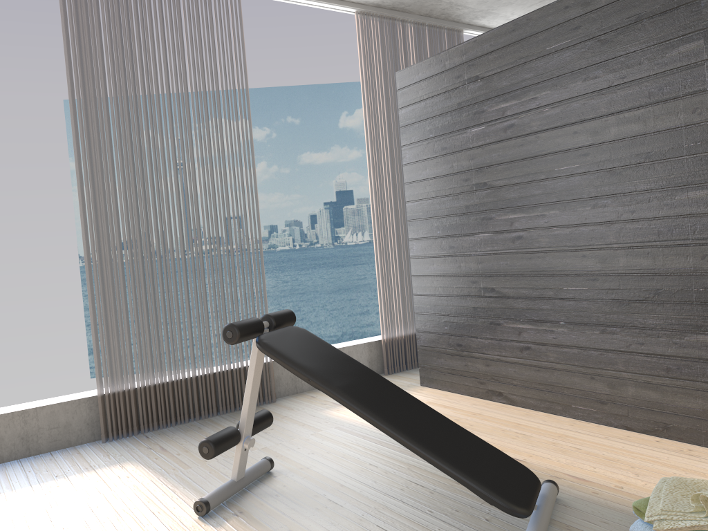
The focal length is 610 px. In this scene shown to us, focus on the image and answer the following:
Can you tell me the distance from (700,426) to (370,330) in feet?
102

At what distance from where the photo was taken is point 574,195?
3.09 m

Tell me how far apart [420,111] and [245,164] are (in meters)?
1.19

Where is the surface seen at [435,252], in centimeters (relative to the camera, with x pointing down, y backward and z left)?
(-9, -398, -53)

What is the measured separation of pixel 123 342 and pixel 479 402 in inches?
83.8

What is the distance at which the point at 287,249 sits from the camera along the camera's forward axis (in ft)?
109

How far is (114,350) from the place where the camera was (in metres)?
3.55

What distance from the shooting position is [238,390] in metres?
4.03

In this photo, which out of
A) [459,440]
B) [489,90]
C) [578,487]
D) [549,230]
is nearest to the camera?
[459,440]

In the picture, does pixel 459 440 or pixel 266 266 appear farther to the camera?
pixel 266 266

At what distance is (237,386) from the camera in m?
4.03

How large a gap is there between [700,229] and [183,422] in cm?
297

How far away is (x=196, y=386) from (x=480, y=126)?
2327 mm

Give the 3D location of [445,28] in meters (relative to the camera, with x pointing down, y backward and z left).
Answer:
(-1.96, -5.07, -0.76)

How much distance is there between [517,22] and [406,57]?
5.35 ft

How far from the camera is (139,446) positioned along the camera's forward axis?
11.0 ft

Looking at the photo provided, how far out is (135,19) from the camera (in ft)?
11.9

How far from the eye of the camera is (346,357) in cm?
249

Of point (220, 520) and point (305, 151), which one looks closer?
point (220, 520)

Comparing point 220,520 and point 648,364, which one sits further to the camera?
point 648,364

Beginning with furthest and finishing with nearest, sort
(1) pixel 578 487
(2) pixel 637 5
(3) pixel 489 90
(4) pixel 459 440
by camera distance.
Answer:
(3) pixel 489 90 → (2) pixel 637 5 → (1) pixel 578 487 → (4) pixel 459 440

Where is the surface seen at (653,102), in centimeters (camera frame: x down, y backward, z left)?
(-72, -272, -133)

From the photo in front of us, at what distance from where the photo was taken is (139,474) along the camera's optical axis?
2914mm
